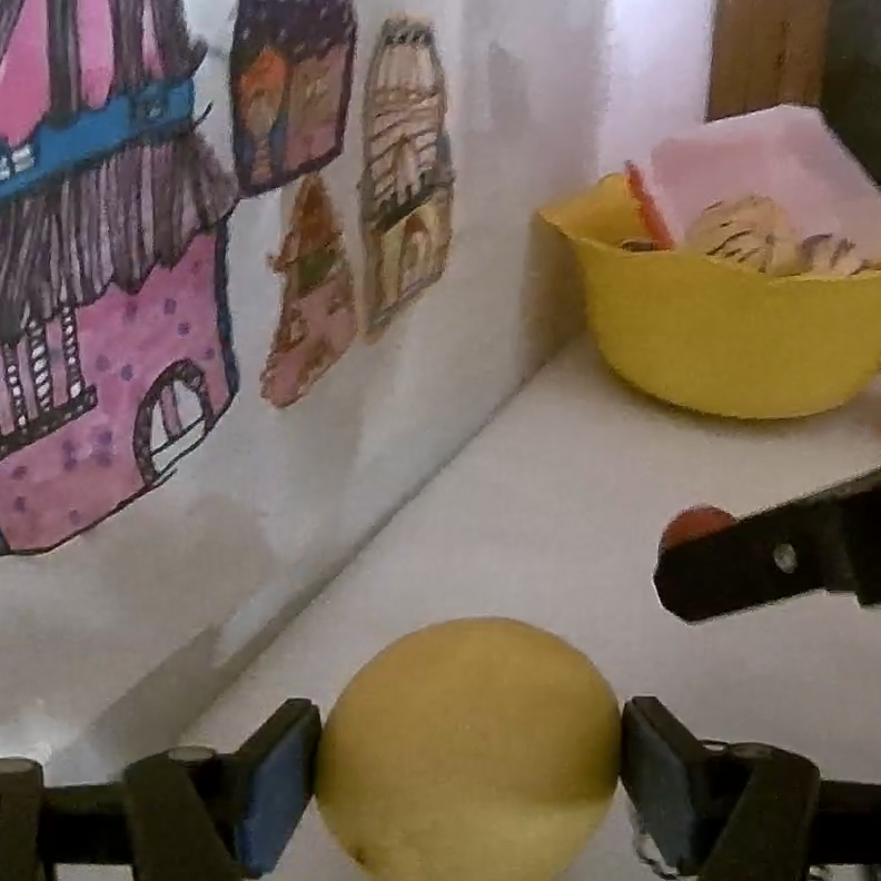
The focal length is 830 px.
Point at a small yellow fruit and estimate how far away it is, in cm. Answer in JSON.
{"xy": [465, 771], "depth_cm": 12.7}
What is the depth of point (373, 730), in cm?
13.3
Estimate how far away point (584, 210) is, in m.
0.422
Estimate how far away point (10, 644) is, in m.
0.140
